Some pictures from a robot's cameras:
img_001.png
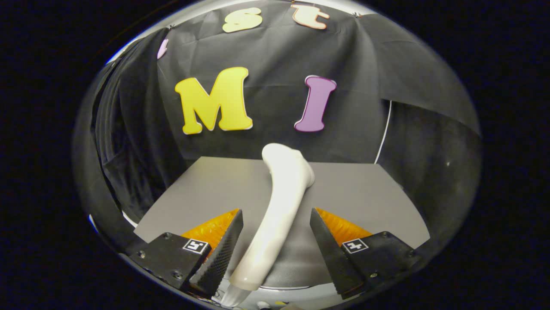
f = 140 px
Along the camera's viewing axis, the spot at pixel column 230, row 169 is 30.3 centimetres out.
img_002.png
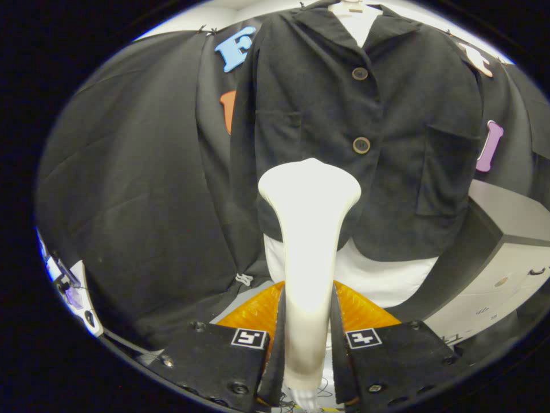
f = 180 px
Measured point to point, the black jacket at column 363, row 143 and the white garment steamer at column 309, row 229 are 16.3 centimetres apart.
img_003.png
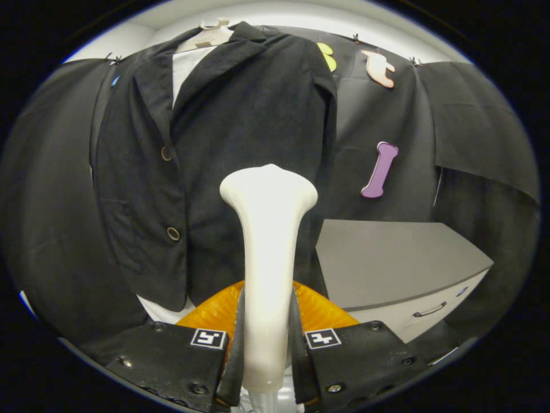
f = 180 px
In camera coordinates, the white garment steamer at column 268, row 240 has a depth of 12.6 centimetres.
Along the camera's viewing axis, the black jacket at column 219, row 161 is 22.4 centimetres out.
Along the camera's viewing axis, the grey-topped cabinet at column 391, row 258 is 29.5 centimetres out.
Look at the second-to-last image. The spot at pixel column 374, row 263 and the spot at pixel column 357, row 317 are 24.4 centimetres apart.
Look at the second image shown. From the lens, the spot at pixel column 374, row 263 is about 27.9 centimetres away.
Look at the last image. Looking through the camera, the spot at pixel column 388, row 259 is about 29.1 centimetres away.
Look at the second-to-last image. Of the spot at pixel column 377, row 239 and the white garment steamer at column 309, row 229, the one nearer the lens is the white garment steamer at column 309, row 229.
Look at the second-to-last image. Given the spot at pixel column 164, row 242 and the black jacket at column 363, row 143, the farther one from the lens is the spot at pixel column 164, row 242.
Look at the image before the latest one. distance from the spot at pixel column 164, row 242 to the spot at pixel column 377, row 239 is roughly 100.5 centimetres
